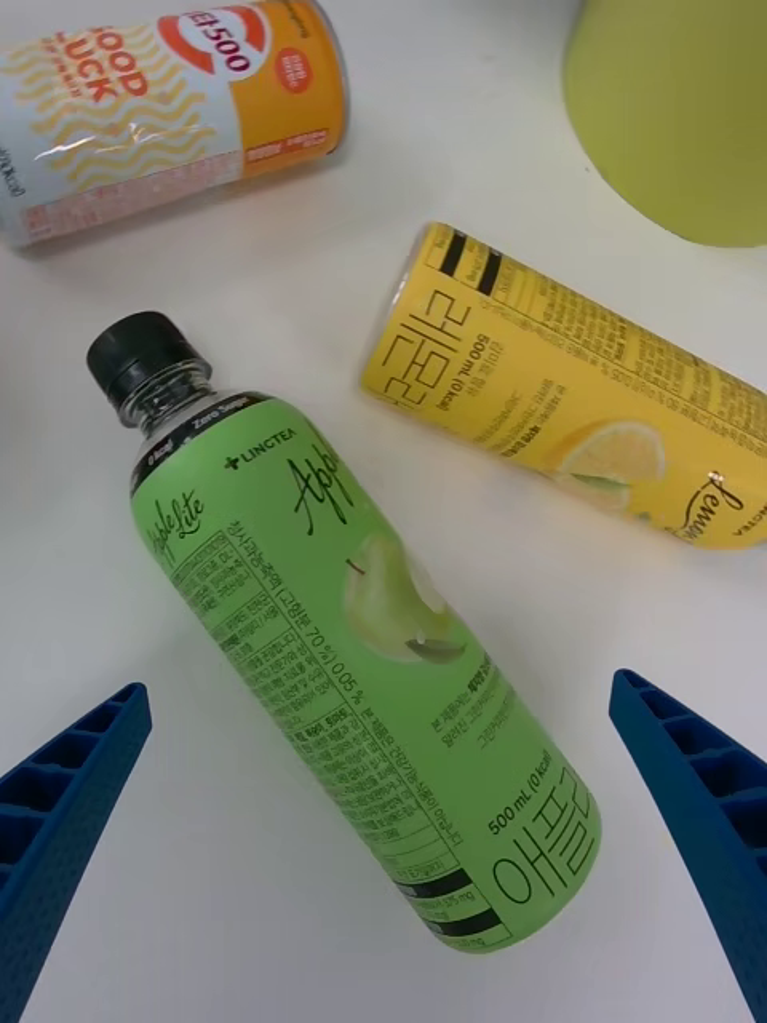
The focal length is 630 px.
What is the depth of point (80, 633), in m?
0.206
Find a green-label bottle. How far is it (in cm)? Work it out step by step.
Location: (360, 640)
Opposite edges: (110, 326), (552, 918)
Span in the image = √((552 − 110)² + (918 − 326)²) = 739 px
True span ≈ 20.5 cm
Distance from the camera = focal length × true span / span in the image = 630 × 20.5 / 739 = 17.5 cm
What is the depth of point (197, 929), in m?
0.197
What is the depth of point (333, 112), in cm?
23.0
